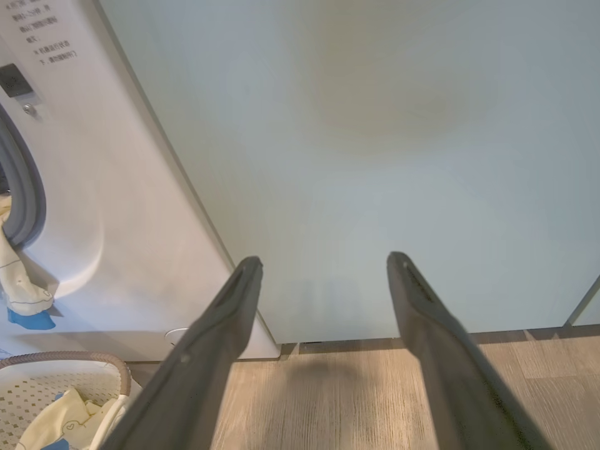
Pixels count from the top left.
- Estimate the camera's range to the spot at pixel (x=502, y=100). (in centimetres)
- 20.2 cm
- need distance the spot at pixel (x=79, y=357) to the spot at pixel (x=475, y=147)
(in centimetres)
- 56.7 cm
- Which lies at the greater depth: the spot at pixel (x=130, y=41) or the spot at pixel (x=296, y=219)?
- the spot at pixel (x=296, y=219)
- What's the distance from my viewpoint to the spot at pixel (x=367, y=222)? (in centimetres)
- 28.9 cm
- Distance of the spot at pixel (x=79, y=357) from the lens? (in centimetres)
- 45.3 cm
